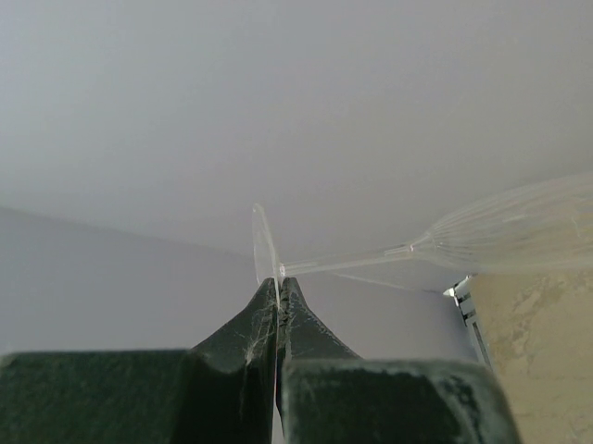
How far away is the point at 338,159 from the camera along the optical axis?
396mm

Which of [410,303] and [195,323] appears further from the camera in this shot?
[410,303]

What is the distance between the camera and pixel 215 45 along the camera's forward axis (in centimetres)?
29.6

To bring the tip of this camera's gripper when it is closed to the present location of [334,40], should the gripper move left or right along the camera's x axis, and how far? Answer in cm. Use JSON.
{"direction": "right", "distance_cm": 3.5}

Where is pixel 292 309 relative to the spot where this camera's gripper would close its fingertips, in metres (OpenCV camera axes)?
(0.006, 0.000, -0.043)

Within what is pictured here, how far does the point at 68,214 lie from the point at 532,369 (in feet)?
2.042

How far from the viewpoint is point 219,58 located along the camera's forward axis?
30.5cm

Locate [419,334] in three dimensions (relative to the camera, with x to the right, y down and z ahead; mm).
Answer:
(188, 174, 573)

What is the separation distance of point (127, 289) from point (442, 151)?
39.7cm

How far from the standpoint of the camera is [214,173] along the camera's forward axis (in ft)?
1.326

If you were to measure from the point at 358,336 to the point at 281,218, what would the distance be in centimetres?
21.1

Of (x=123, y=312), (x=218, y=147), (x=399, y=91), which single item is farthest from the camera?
(x=123, y=312)

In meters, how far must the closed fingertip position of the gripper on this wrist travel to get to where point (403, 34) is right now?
0.250

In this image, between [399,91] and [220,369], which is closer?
[220,369]

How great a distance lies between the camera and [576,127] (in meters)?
0.367

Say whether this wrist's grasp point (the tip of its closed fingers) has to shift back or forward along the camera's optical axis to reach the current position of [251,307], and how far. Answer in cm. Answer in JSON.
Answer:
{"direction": "back", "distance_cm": 3.9}

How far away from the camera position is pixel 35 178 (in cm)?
39.4

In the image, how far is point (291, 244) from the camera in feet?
1.685

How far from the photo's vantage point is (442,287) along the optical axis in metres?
0.627

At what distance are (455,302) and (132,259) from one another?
0.524m

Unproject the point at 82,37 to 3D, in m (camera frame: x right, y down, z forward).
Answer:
(-0.175, -0.151, 0.286)

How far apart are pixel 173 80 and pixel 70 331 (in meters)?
0.284

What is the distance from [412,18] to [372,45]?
36mm

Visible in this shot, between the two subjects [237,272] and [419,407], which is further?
[237,272]

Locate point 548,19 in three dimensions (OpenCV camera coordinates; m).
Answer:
(0.198, -0.164, 0.285)

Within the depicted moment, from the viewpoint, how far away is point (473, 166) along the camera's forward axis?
1.343 ft

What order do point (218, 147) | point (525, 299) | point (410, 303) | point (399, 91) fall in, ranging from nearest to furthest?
point (399, 91), point (218, 147), point (525, 299), point (410, 303)
